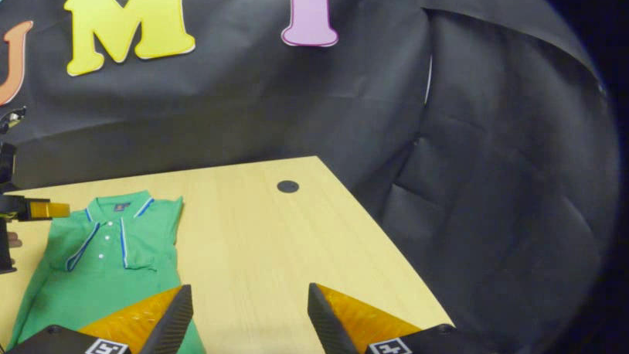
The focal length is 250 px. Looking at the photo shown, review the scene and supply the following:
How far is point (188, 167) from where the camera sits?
0.626 metres

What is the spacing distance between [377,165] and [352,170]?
9.6 centimetres

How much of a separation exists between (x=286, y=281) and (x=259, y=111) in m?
0.470

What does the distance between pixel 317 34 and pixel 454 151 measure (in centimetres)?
55.6

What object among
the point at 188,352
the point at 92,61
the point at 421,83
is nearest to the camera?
the point at 188,352

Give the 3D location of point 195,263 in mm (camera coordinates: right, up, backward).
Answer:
(-189, -166, -355)

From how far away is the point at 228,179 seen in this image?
60.7 cm

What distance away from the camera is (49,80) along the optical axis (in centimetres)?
30.9

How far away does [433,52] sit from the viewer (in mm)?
657

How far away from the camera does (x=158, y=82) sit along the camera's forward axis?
1.539ft

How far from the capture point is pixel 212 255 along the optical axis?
0.379m

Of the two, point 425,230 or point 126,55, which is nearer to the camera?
point 126,55

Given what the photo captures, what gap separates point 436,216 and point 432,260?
0.197 meters

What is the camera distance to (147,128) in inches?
20.28

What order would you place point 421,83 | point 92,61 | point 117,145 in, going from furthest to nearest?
point 421,83
point 117,145
point 92,61

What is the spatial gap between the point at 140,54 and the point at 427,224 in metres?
1.062

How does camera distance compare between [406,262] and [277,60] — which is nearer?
[406,262]

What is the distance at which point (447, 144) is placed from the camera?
2.385 feet

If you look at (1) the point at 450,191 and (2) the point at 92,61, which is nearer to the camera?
(2) the point at 92,61

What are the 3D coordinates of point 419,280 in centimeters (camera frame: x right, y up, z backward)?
(19.7, -19.6, -37.4)

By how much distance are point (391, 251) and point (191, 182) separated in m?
0.501

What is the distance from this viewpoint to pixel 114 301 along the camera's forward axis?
0.240 meters

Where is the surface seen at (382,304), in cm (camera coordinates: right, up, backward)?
(11.8, -21.5, -33.1)
